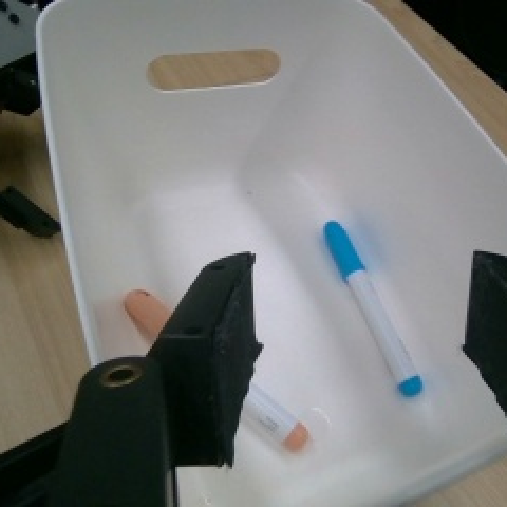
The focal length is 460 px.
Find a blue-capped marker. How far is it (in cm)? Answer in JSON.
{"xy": [372, 307], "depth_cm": 30.0}
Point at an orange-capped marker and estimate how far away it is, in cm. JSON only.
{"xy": [144, 311], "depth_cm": 26.5}
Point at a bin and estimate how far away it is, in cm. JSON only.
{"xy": [142, 197], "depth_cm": 31.8}
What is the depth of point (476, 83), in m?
0.517
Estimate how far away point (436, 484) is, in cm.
12.3
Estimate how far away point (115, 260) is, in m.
0.271
